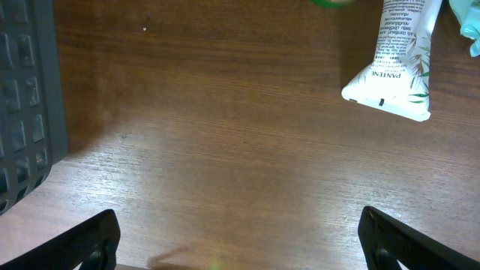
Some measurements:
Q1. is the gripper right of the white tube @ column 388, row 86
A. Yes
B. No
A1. B. No

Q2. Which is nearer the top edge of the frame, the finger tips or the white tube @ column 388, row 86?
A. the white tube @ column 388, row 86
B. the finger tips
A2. A. the white tube @ column 388, row 86

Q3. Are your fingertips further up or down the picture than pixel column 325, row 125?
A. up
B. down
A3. B. down

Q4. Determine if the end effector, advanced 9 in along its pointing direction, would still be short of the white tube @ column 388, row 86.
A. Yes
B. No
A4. B. No

